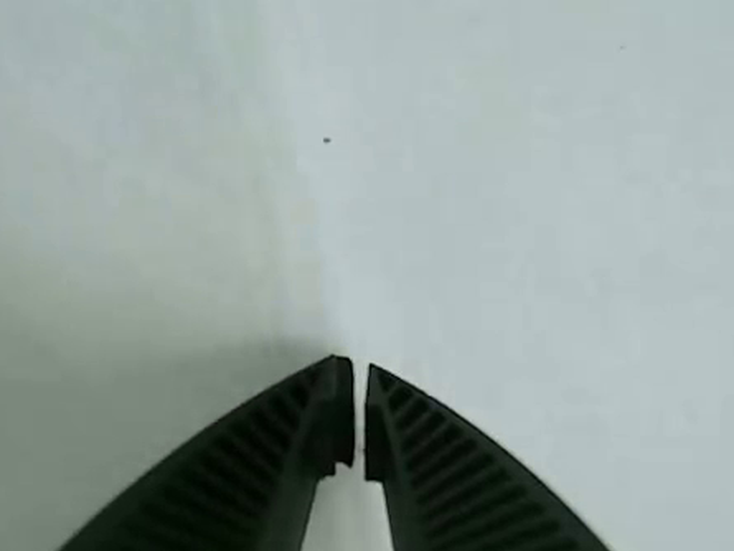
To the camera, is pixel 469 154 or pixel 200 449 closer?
pixel 200 449

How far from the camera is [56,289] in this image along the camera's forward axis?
4.79 inches

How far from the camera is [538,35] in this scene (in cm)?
12.8

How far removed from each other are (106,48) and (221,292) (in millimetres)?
43

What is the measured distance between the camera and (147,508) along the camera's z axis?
0.302 ft

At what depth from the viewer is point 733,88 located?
133 mm

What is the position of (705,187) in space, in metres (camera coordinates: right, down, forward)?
(0.061, -0.016, 0.134)

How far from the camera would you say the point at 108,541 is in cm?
8.7

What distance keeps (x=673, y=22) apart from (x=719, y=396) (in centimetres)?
6.9

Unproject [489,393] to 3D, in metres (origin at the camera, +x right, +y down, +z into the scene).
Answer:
(0.022, 0.021, 0.132)

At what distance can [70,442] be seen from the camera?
124 mm

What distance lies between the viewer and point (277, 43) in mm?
122

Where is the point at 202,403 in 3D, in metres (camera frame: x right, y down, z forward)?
(-0.028, 0.021, 0.126)

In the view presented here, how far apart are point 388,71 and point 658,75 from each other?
4.9cm

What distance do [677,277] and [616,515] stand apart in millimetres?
45

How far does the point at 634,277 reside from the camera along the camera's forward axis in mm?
134

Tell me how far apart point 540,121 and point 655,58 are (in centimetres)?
2.4

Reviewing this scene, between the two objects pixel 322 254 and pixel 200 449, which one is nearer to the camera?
pixel 200 449

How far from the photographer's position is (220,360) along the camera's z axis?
12.5 centimetres

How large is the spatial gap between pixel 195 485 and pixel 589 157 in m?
0.09
